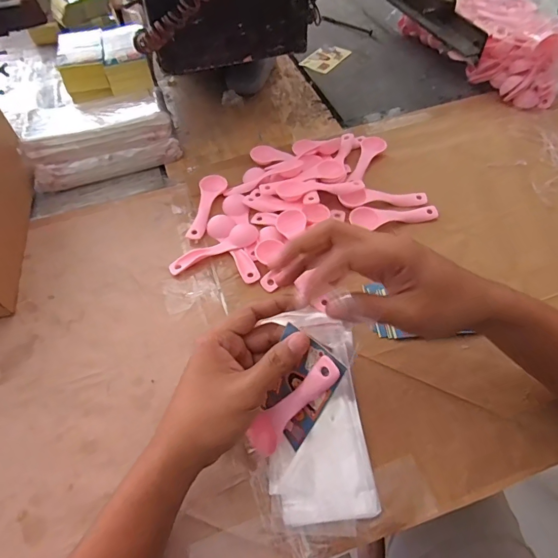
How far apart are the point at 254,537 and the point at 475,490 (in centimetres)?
19.2

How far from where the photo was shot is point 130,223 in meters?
0.510

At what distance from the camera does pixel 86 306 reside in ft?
1.448

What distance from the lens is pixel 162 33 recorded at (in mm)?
466

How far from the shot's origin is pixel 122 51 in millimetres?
567

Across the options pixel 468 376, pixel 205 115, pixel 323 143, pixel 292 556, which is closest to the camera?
pixel 292 556

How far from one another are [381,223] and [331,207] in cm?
6.7

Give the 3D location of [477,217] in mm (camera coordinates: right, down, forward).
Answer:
(254, -79, 511)

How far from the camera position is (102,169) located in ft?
1.813

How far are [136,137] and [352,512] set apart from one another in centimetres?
51.2

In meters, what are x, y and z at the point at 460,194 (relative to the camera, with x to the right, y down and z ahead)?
(0.238, -0.111, 0.524)

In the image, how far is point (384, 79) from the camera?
690 millimetres

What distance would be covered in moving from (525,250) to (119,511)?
49.9cm

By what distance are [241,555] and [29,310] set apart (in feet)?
1.099

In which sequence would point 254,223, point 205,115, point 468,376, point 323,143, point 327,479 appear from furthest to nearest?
1. point 205,115
2. point 323,143
3. point 254,223
4. point 468,376
5. point 327,479

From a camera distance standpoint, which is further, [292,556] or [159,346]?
[159,346]

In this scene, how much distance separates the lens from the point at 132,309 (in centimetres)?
43.7

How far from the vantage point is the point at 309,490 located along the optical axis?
1.115 feet

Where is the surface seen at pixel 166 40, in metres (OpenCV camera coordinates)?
(-0.134, -0.284, 0.476)

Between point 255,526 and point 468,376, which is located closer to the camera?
point 255,526

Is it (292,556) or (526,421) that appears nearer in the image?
(292,556)

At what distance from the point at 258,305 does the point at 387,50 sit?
65.0 cm

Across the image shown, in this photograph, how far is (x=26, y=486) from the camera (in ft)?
1.122
